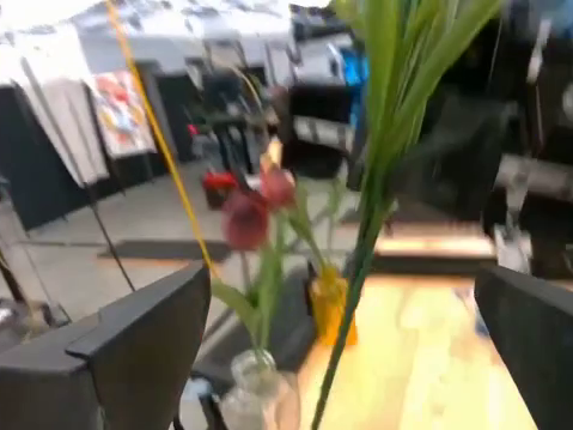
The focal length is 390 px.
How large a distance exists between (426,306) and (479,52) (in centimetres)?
54.3

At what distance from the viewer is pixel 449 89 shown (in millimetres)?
211

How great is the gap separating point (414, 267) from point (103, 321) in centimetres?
76.6

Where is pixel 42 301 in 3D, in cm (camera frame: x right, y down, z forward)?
(-162.5, 57.6, 266.5)

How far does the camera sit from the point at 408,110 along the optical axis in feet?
0.474

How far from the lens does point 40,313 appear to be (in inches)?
103.58

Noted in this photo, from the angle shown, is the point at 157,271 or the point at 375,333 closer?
the point at 375,333

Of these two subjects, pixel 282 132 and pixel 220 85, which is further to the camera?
pixel 220 85

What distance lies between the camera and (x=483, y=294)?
0.331 feet

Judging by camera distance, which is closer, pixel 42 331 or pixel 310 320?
pixel 310 320

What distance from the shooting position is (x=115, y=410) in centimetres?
6.5

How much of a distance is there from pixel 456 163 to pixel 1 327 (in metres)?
2.993

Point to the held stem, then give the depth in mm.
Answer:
(373, 225), 158 mm

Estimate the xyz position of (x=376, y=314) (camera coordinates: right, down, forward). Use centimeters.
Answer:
(15.8, 17.4, 66.9)

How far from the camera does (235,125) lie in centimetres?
449.9

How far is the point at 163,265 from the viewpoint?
319.6cm

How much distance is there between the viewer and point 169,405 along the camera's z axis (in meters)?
0.083

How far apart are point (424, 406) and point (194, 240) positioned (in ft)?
10.908
